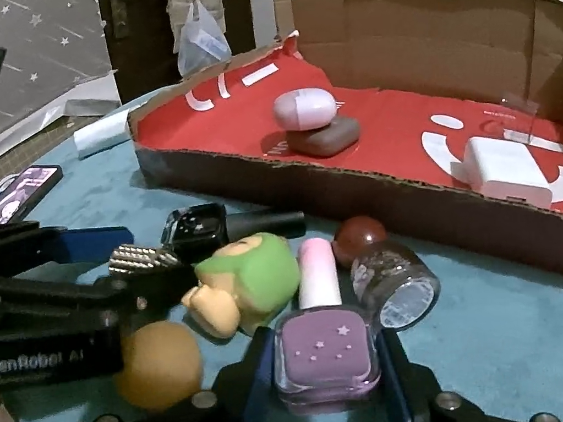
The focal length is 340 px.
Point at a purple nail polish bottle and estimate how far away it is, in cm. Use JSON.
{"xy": [327, 355], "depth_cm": 10.5}
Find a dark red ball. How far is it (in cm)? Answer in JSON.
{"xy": [360, 236], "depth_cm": 14.5}
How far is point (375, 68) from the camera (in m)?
0.35
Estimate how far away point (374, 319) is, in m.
0.12
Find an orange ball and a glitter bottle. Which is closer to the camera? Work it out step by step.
Orange ball: pixel (159, 366), depth ≈ 9.6 cm
Glitter bottle: pixel (395, 283), depth ≈ 12.1 cm
Comparison: 9.6 < 12.1
Closer to the camera: orange ball
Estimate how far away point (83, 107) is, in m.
0.74
